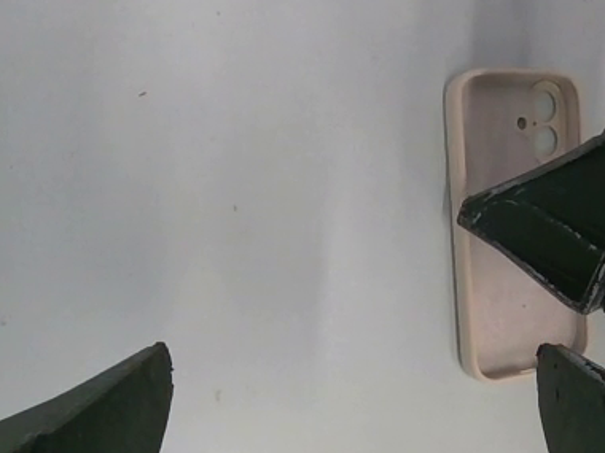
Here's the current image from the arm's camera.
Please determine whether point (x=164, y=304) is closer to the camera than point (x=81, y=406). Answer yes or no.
No
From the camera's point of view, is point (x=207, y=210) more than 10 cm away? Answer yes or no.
Yes
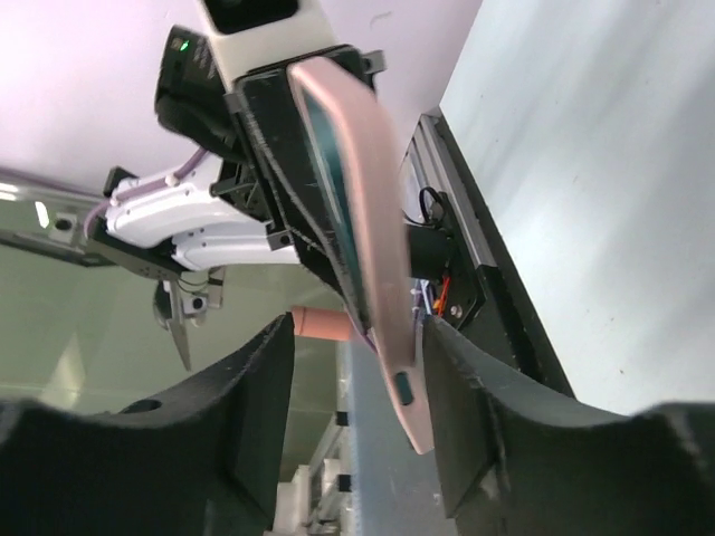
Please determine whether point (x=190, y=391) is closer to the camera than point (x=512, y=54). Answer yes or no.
Yes
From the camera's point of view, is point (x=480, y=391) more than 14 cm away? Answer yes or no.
No
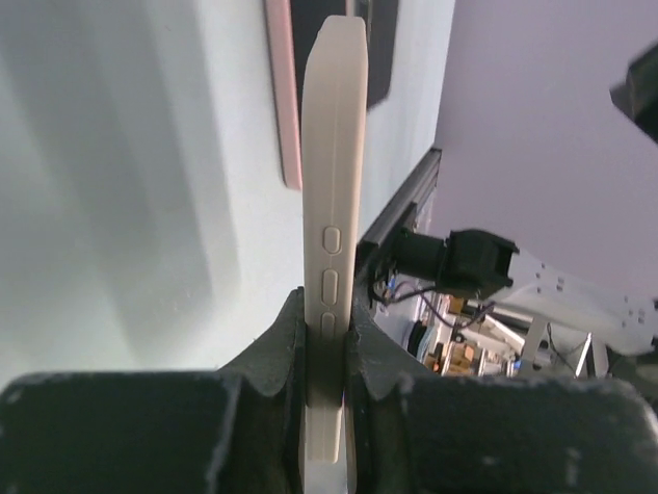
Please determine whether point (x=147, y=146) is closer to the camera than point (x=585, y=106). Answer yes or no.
Yes
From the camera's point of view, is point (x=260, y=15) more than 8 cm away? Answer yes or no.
Yes
